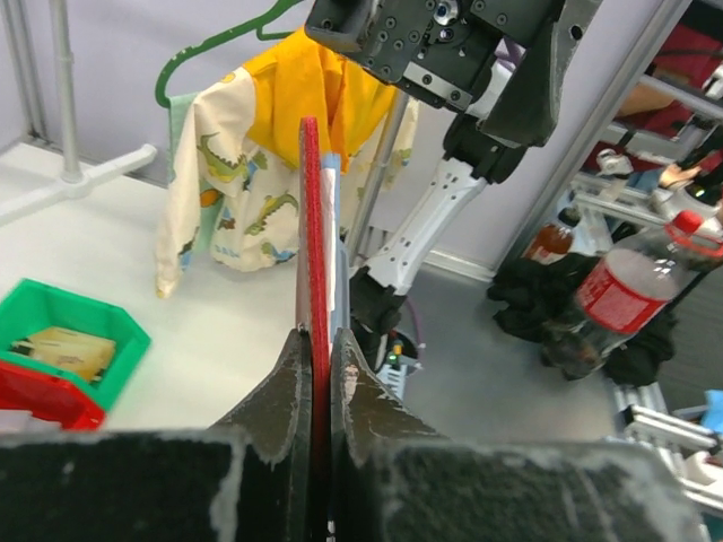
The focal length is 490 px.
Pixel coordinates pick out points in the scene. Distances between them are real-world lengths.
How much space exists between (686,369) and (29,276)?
8.603 ft

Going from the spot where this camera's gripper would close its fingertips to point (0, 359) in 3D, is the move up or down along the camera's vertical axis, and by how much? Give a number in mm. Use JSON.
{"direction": "down", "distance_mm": 83}

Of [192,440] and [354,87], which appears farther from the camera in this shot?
[354,87]

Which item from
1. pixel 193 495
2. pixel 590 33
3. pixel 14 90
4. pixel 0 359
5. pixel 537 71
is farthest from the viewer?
pixel 14 90

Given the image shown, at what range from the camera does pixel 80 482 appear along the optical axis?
0.101ft

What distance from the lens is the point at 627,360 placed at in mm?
887

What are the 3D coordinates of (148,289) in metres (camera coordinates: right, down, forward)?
(-0.340, 0.030, 0.758)

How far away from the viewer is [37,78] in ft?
3.04

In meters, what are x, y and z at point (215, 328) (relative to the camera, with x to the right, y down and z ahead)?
(-0.226, 0.088, 0.741)

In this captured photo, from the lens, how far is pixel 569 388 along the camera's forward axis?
2.805 feet

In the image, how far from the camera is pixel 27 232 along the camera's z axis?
77.2 centimetres

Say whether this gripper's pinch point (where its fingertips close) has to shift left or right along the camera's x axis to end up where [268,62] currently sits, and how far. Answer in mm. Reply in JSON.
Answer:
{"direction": "left", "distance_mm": 95}

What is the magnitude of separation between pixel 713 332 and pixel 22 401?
304.7cm

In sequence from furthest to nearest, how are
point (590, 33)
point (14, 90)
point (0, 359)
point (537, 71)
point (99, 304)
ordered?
point (14, 90)
point (590, 33)
point (99, 304)
point (0, 359)
point (537, 71)

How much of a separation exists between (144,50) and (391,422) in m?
0.98

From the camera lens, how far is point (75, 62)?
0.89m

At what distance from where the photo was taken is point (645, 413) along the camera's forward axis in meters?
0.83

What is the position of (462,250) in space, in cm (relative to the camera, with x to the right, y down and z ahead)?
(20.6, -4.3, 102.2)

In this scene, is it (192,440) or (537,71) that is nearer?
(192,440)

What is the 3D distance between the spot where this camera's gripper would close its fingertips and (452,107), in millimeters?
215

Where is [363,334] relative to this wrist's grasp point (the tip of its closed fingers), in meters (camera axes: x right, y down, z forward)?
(0.013, 0.076, 0.579)

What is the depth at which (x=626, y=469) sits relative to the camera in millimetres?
34

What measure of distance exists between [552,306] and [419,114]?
1.370 feet

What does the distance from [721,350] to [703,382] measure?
1.131 feet

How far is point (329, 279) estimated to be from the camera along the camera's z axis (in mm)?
122

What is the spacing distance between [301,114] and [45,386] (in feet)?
1.44
